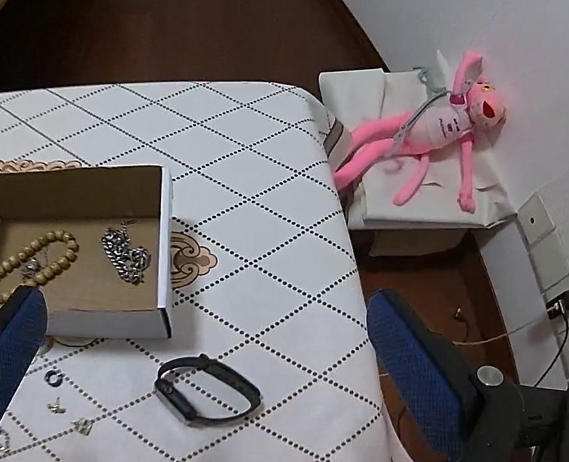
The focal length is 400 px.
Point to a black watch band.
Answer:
(207, 388)

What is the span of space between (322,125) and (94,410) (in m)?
0.424

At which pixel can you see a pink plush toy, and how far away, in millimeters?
(429, 133), 773 millimeters

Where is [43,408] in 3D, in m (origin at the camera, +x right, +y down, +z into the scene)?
(-0.175, 0.146, 0.246)

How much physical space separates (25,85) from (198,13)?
0.709 meters

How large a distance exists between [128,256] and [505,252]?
2.459 feet

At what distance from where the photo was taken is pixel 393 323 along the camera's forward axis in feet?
0.336

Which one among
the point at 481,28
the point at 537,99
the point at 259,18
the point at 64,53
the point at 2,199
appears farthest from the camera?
the point at 259,18

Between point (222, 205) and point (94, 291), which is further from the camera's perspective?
point (222, 205)

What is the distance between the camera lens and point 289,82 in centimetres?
118.5

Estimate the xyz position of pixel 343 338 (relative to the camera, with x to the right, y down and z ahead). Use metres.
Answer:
(0.051, 0.090, 0.324)

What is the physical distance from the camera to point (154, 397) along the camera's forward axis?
273 millimetres

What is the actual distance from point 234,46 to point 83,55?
0.520 m

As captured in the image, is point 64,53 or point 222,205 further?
point 64,53

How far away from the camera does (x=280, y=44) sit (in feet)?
4.222

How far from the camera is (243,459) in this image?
0.858 feet

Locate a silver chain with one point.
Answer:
(127,256)

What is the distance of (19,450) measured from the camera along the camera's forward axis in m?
0.223

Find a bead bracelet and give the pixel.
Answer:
[32,263]

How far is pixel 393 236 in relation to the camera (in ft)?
2.532

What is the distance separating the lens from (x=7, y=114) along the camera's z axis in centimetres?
38.4

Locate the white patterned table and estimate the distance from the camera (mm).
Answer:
(261,191), 388 mm

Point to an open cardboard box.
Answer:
(160, 249)
